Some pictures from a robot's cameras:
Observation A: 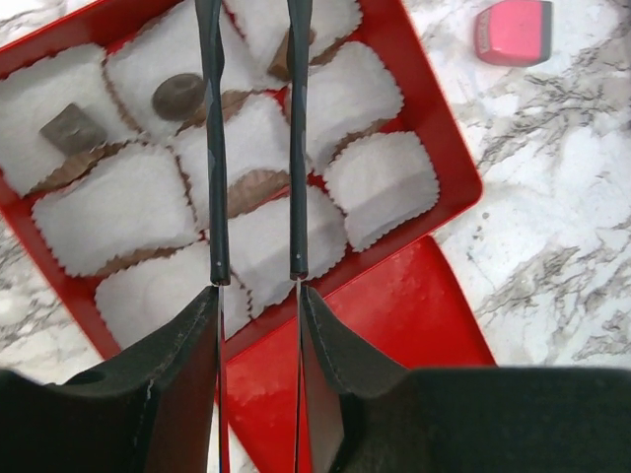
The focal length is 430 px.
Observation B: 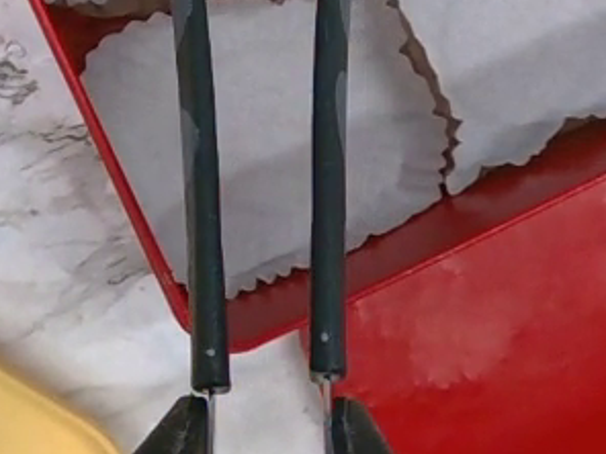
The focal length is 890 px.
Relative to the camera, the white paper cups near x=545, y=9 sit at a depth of ten inches.
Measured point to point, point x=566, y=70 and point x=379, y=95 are two inches apart.
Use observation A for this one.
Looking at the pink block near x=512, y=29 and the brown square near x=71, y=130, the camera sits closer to the brown square.
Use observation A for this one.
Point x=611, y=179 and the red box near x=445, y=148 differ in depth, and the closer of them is the red box near x=445, y=148.
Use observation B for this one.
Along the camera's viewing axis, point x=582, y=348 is eleven inches out.
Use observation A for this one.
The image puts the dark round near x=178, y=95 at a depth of ten inches.
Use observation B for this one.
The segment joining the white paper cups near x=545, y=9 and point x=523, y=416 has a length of five inches.
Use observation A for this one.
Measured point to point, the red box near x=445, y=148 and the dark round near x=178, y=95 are seven inches apart.
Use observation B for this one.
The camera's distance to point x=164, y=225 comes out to ten inches.
